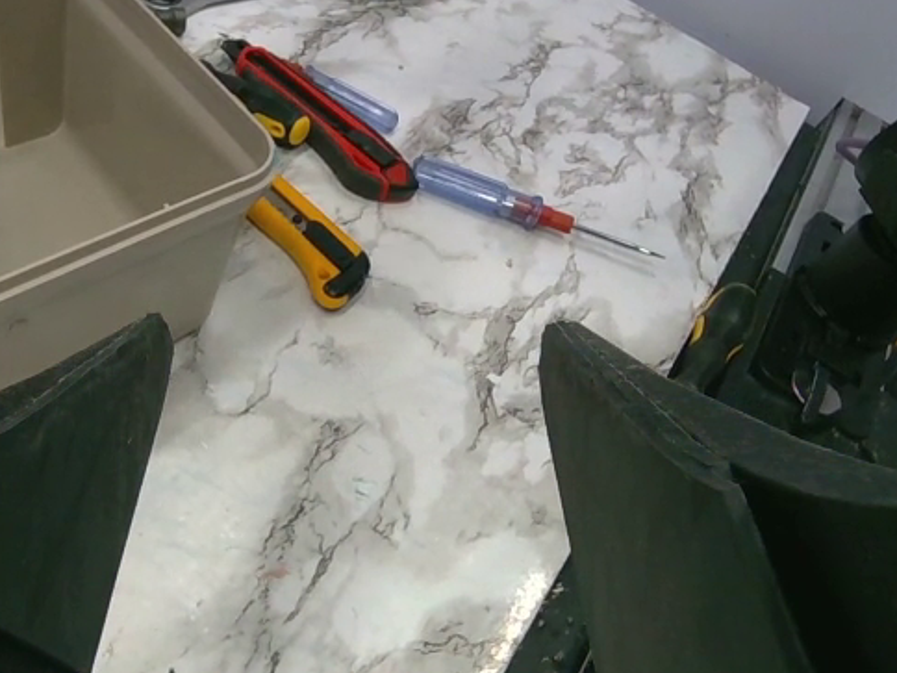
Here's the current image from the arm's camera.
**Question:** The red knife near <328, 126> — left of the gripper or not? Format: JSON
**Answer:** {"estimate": true}

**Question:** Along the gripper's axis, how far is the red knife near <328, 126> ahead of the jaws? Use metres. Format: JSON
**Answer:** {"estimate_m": 0.253}

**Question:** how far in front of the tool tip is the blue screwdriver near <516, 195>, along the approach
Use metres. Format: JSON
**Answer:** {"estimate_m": 0.230}

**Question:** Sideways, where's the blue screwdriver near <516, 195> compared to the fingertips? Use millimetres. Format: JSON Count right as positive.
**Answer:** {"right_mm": 85}

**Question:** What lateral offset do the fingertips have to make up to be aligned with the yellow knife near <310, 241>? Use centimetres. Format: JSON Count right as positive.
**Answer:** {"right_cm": -3.3}

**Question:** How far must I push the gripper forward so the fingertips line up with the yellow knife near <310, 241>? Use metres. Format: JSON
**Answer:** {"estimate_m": 0.160}

